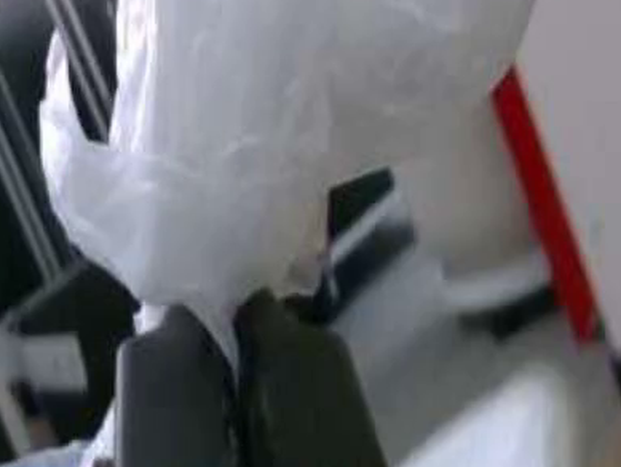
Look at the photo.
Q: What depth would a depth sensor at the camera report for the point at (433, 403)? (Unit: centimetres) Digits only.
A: 158
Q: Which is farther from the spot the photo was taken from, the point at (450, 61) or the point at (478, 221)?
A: point at (478, 221)
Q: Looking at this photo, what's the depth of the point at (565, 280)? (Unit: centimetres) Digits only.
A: 140
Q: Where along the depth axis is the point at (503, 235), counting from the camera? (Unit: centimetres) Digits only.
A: 154
